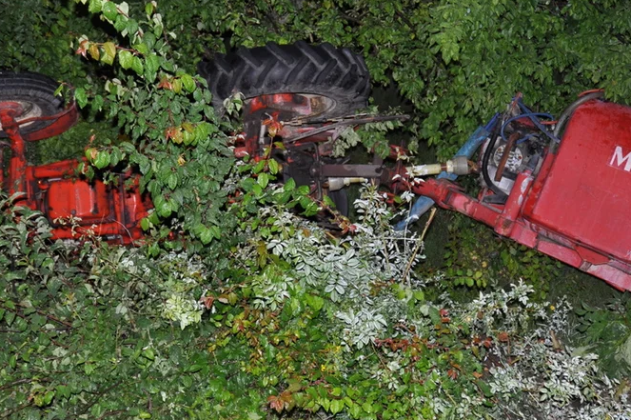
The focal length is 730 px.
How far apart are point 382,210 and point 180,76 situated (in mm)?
1498

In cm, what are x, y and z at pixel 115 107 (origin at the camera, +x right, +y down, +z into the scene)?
(-104, -54, 389)

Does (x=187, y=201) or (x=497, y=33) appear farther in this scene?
(x=497, y=33)

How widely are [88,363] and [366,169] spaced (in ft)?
9.81

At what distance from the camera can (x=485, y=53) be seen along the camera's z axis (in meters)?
6.60

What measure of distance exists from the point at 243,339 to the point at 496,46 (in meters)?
3.77

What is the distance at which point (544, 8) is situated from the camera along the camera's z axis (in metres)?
6.76

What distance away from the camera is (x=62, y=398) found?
413 cm

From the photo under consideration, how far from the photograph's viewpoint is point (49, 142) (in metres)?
7.42

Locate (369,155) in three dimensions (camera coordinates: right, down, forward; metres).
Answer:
(0.65, -0.65, 8.68)

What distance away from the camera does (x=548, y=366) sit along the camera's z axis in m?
4.37

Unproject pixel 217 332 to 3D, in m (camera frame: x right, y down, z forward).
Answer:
(-0.57, 0.71, 4.34)

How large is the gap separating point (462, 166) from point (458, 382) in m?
2.88

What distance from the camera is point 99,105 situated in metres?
3.81

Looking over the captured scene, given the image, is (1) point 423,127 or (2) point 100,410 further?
(1) point 423,127

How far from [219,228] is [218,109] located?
1907mm

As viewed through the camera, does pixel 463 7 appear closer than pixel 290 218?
No

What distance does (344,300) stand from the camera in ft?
13.7

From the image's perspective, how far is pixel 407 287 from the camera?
449cm

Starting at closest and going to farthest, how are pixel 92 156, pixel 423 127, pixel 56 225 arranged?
pixel 92 156 → pixel 56 225 → pixel 423 127

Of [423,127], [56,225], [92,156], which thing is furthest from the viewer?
[423,127]

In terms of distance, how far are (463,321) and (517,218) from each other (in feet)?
7.24

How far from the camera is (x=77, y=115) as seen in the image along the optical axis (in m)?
6.90
